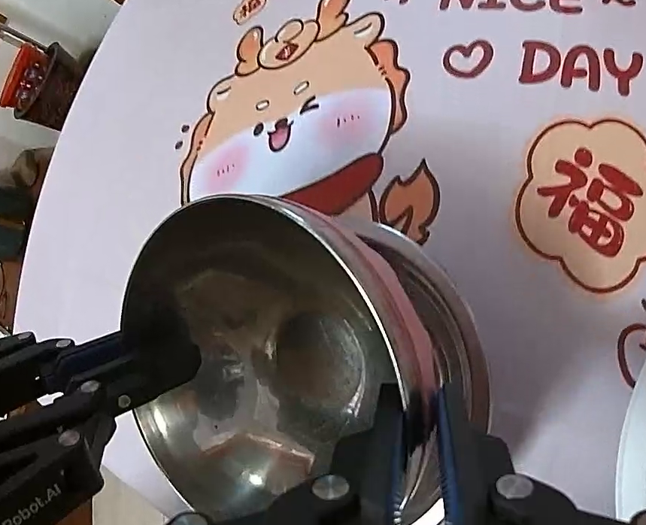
Input: Out of the point at (623, 158) and the point at (384, 165), which one is the farther away?
Output: point at (384, 165)
Input: Out of the point at (515, 135) and the point at (237, 152), which one is the farther away?
Output: point at (237, 152)
Input: Out of the point at (474, 125) and the point at (405, 380), which one is the farther away?
Output: point at (474, 125)
Input: Is the point at (508, 104) more distant from the camera than 37 cm? (Y/N)
Output: N
Input: Please estimate how far the point at (515, 135) lies from the point at (384, 165). (Unit: cm) Digits only.
Output: 7.5
